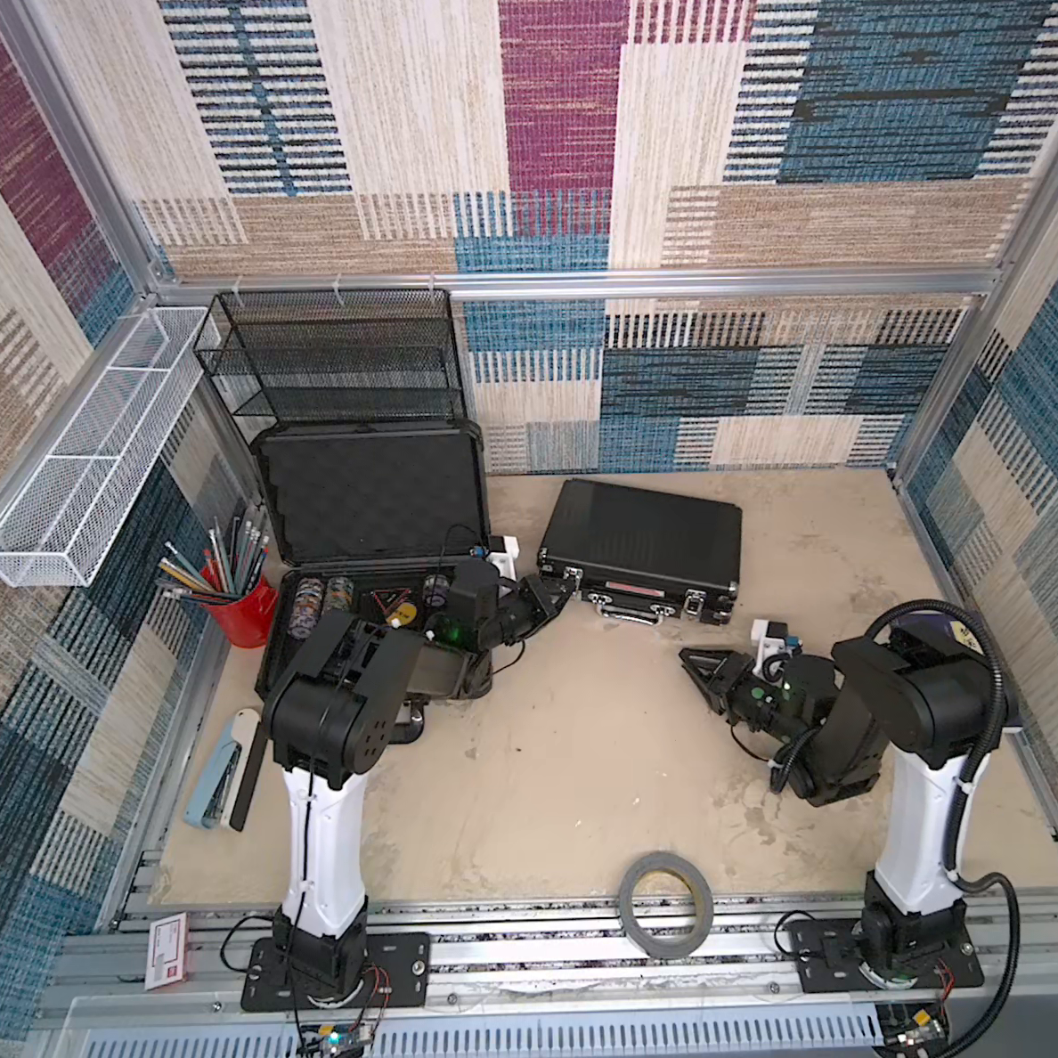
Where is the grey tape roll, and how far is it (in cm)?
(657, 861), 79.6 cm
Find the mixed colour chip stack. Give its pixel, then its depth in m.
(304, 609), 1.005 m
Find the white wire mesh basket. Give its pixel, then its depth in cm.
(61, 530), 71.4 cm
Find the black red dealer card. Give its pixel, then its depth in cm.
(387, 599), 104.4 cm
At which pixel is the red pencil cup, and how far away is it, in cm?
(247, 618), 94.7 cm
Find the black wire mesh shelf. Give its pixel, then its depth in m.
(290, 358), 1.069 m
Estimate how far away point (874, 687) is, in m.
0.589
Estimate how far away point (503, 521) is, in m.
1.172
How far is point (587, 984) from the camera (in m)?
0.745
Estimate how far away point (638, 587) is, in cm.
99.5
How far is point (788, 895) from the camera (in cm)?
81.7
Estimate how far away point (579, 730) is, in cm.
93.5
